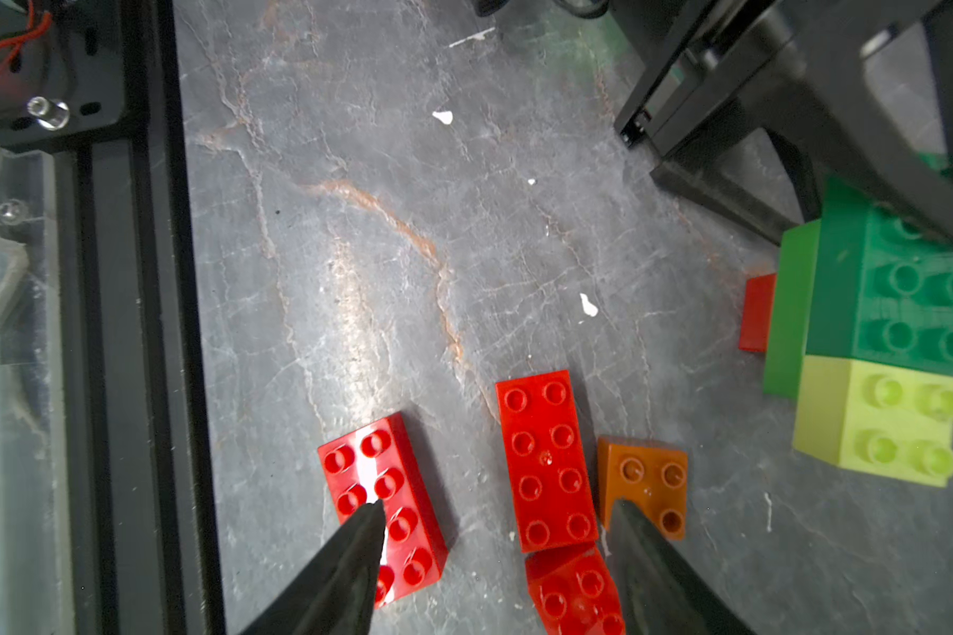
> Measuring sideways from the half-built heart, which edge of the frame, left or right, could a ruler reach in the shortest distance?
right
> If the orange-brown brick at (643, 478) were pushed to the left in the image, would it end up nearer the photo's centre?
yes
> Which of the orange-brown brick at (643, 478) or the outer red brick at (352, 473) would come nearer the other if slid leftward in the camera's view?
the orange-brown brick
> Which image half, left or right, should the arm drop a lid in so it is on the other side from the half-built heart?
left
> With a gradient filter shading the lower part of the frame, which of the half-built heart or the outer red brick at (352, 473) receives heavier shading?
the outer red brick
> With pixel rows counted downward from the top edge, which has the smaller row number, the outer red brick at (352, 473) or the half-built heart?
the half-built heart
